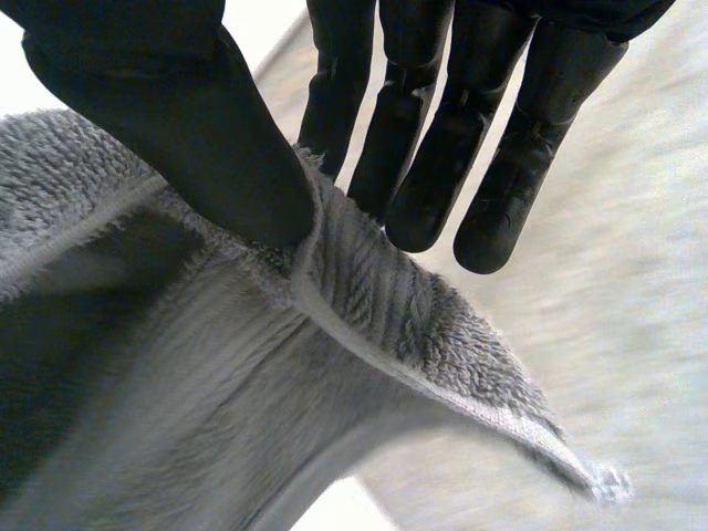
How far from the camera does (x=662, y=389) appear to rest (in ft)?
1.604

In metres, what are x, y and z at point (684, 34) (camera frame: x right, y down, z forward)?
(0.439, -0.298, 0.568)

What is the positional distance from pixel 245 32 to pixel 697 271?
80.0 cm

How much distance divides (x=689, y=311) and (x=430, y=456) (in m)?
0.354

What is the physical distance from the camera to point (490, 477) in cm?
53.5

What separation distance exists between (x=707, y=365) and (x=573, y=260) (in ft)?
0.584

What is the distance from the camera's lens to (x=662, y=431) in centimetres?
48.0

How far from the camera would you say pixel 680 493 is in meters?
0.462

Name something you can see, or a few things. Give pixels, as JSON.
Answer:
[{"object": "towel", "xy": [221, 387]}]

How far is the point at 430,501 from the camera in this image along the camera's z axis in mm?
555

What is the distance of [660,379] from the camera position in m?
0.491

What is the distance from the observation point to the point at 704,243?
506 millimetres

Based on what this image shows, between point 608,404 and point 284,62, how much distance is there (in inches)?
30.48

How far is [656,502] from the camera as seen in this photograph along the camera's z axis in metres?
0.468

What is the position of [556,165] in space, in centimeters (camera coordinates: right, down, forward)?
(28.3, -13.2, 59.3)
